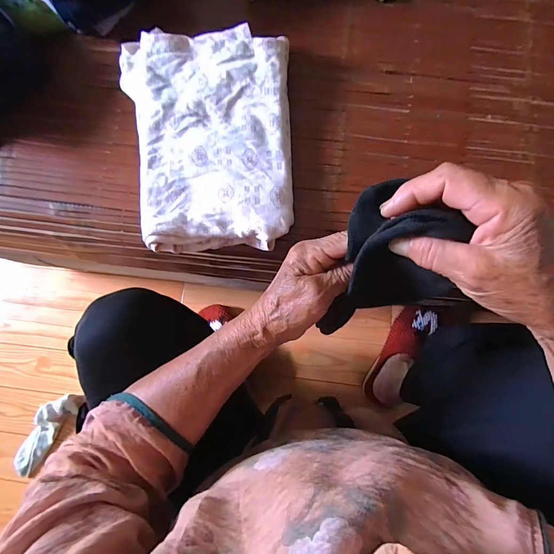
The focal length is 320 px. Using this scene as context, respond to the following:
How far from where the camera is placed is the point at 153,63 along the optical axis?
370mm

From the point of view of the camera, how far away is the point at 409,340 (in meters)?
0.66

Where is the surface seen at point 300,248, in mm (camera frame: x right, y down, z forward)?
(19, -24, 265)

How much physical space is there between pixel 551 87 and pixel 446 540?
0.49 m

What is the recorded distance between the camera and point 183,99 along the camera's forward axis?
36.8 cm

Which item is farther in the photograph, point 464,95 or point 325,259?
point 464,95

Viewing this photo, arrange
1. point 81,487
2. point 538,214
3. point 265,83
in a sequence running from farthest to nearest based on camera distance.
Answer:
point 265,83 → point 81,487 → point 538,214

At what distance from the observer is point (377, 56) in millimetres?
405

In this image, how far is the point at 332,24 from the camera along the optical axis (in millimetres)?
411

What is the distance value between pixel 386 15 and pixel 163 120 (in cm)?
31.2

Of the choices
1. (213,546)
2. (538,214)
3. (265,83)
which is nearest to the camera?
(538,214)

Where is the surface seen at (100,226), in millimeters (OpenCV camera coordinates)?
(-214, -62, 391)

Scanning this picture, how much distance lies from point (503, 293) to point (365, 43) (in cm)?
38.0

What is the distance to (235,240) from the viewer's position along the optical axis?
36.0cm

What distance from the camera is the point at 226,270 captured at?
441 millimetres

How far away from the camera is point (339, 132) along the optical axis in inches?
15.16

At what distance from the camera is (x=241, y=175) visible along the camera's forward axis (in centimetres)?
35.1

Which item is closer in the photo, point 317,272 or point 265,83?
point 317,272

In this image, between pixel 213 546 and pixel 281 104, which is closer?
pixel 213 546

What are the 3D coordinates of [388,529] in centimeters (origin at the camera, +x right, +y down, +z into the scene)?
(7.0, 15.7, 20.0)

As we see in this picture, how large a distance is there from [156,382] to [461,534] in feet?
0.81

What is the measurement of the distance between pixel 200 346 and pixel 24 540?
0.545ft

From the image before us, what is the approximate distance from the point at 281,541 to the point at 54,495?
0.17m
